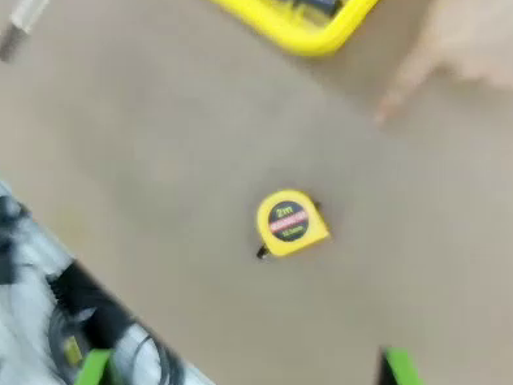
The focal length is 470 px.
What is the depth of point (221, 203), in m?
0.479
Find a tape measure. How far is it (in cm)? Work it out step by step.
Location: (291, 224)
Opposite edges: (271, 193), (296, 251)
Apparent size = sqrt((296 - 271)^2 + (251 - 193)^2) = 63 px
True size: about 5.9 cm
Distance from the camera = focal length * true size / apparent size = 470 * 5.9 / 63 = 44.0 cm
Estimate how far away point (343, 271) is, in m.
0.453
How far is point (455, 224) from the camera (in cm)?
42.1
